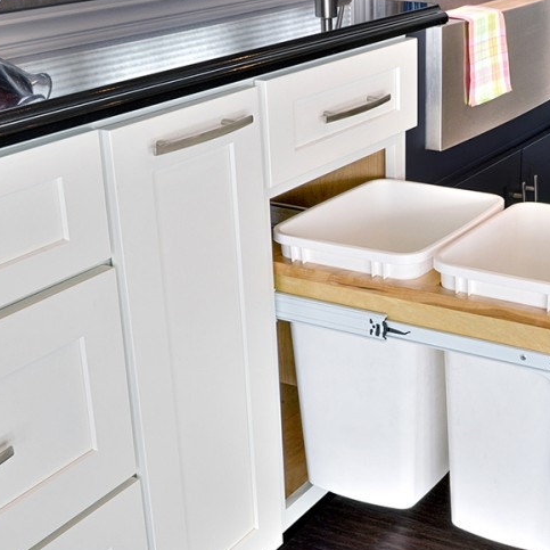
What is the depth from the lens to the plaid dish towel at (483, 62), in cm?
203.1
